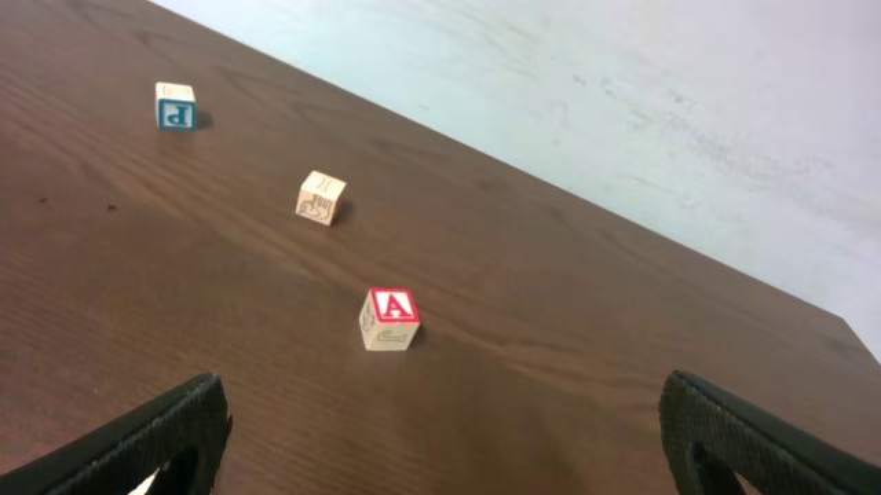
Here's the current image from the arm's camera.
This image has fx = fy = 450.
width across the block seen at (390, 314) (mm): 41
